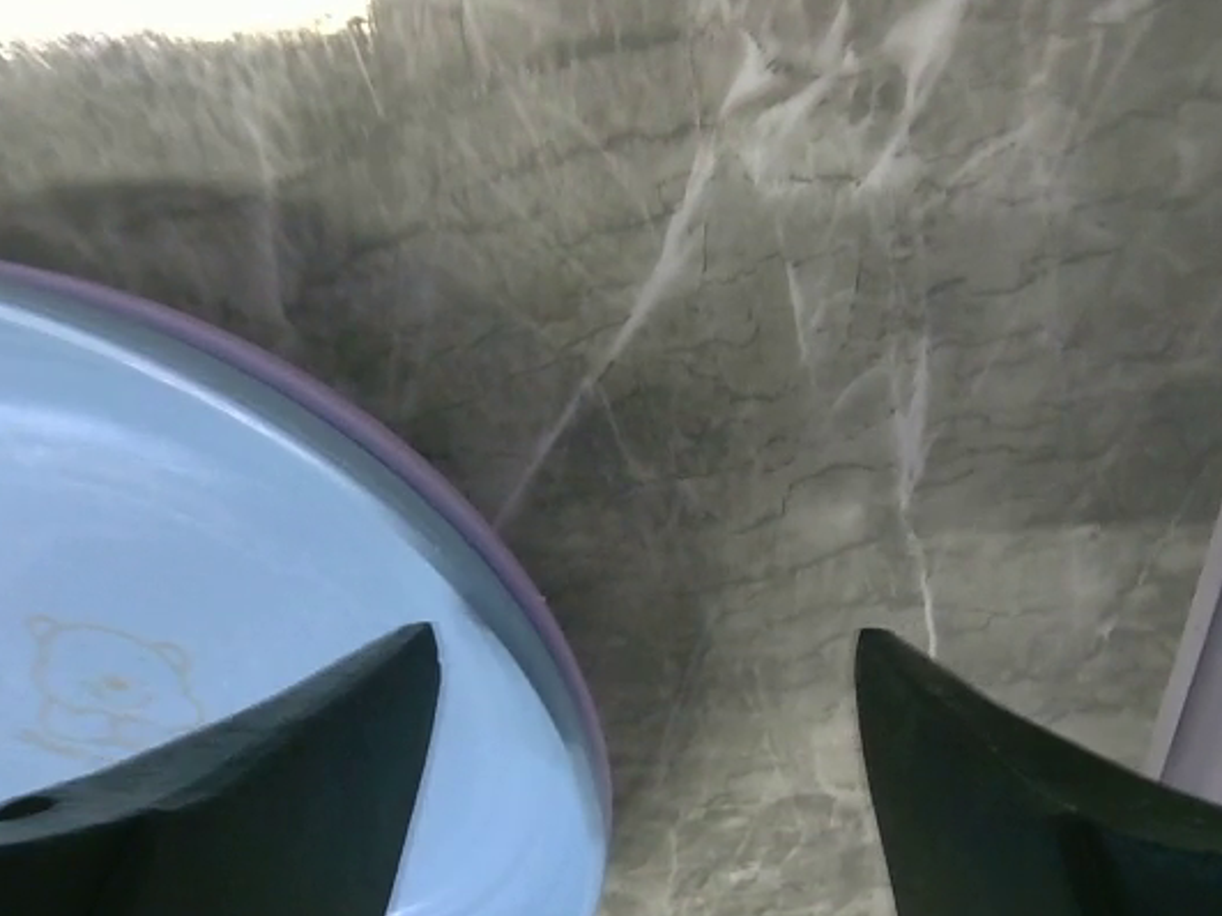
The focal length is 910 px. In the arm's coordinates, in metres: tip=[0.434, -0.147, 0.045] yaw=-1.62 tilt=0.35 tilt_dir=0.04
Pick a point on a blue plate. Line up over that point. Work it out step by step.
Blue plate: at (157, 539)
Spot straight below the gripper: (651, 557)
Error right in the image ≈ -0.089 m
Error up in the image ≈ 0.010 m
Image right, in the arm's axes = (cos(yaw), sin(yaw)) = (cos(-1.62), sin(-1.62)) = (-0.049, -0.999)
Image up, in the arm's axes = (-sin(yaw), cos(yaw)) = (0.999, -0.049)
Move = error right × image right + error up × image up = -0.089 × (-0.049, -0.999) + 0.010 × (0.999, -0.049) = (0.014, 0.088) m
Goal = tip + move = (0.434, -0.147) + (0.014, 0.088) = (0.448, -0.059) m
Length of the move = √(0.014² + 0.088²) = 0.089 m
Lined up before the move (within 0.02 m)? 0.089 ≥ 0.02, so no
